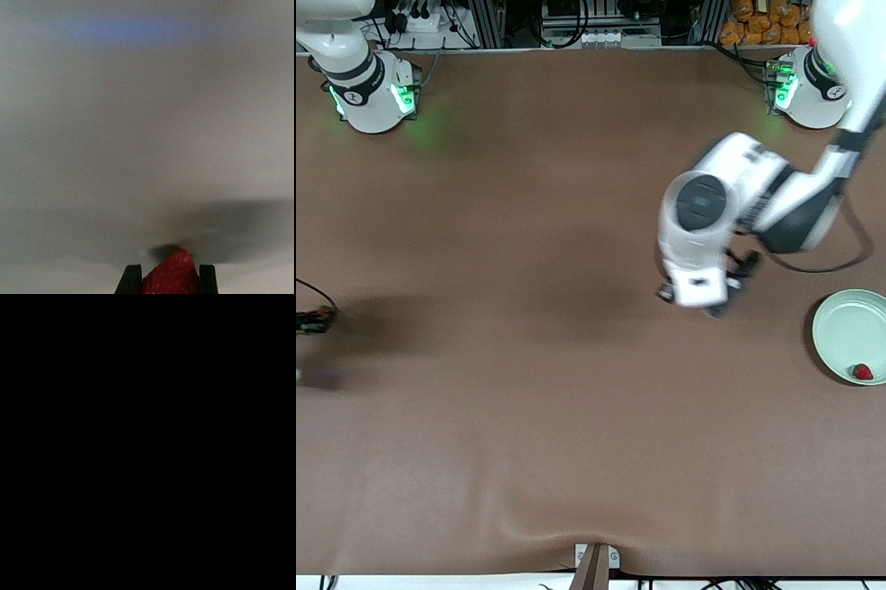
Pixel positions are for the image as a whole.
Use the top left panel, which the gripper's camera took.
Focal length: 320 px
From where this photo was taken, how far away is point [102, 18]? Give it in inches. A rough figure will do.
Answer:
4
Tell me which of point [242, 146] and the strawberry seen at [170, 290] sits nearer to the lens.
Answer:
point [242, 146]
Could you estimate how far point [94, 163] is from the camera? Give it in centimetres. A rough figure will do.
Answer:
14
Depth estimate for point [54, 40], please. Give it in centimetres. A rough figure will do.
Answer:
11
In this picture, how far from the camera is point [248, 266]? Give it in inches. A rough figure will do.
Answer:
6
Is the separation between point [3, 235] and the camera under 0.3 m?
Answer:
yes
